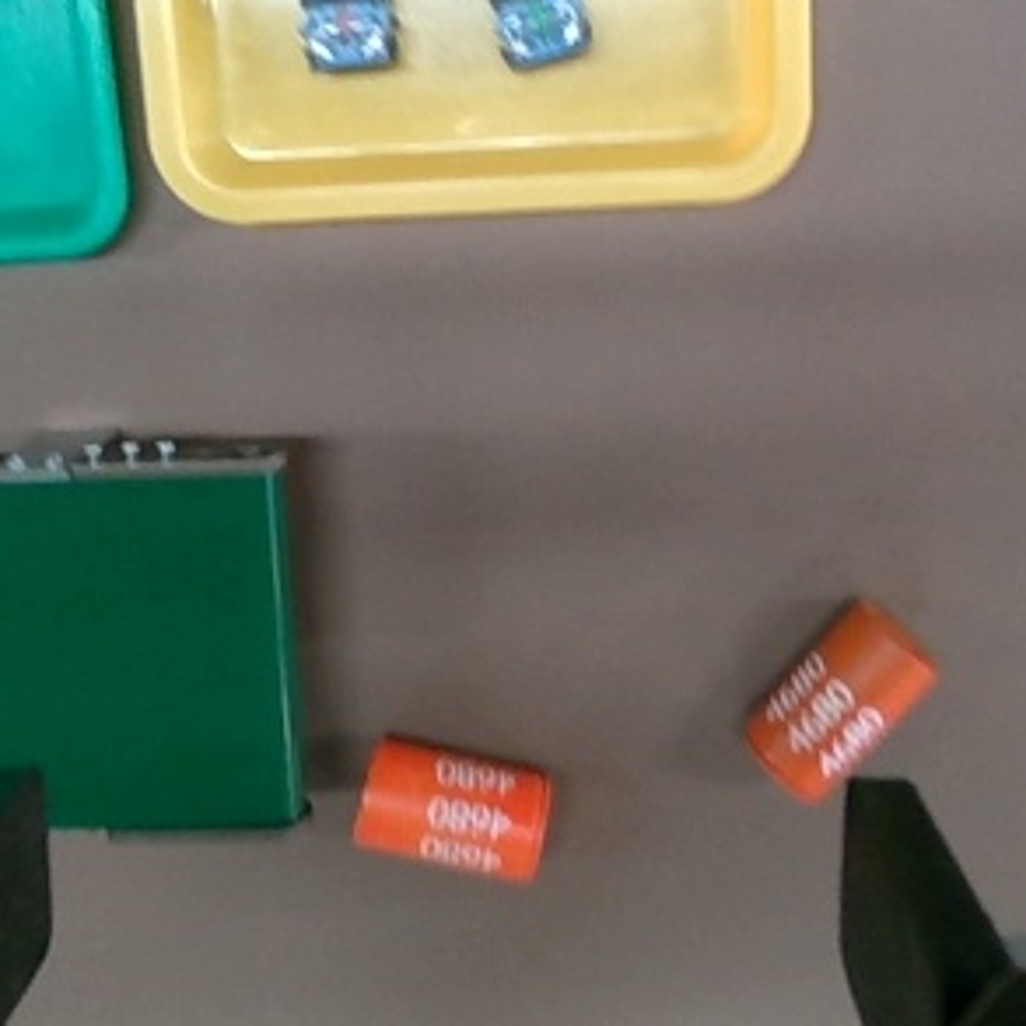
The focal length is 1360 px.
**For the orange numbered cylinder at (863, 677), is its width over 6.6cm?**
nope

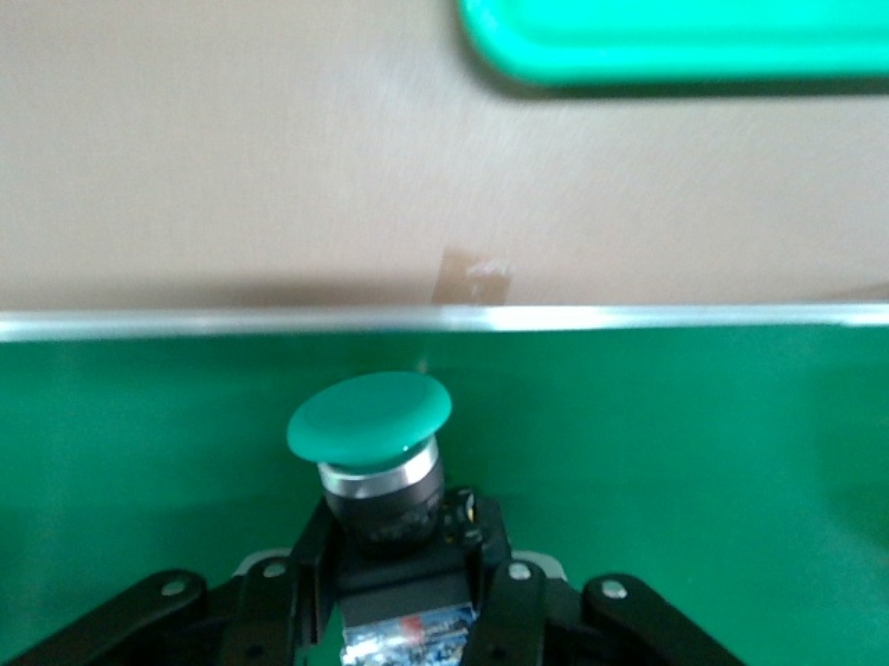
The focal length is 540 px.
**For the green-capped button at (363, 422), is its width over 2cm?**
yep

